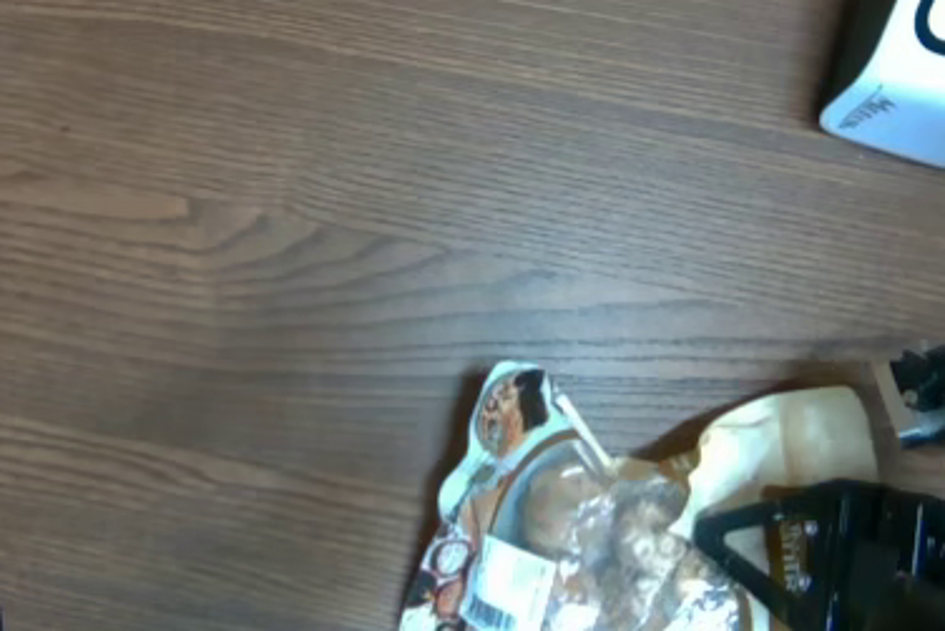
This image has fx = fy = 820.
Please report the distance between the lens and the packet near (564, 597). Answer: 37.4 cm.
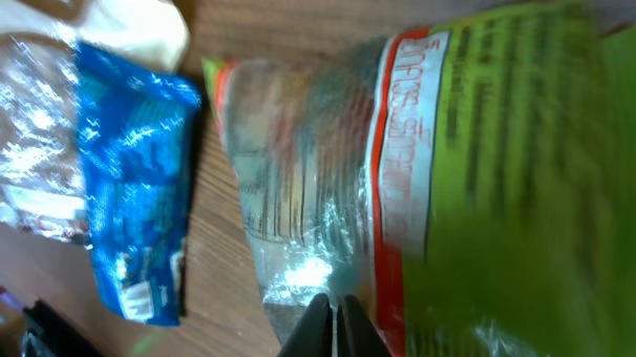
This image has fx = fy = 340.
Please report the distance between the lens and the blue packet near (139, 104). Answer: 15.2 cm.
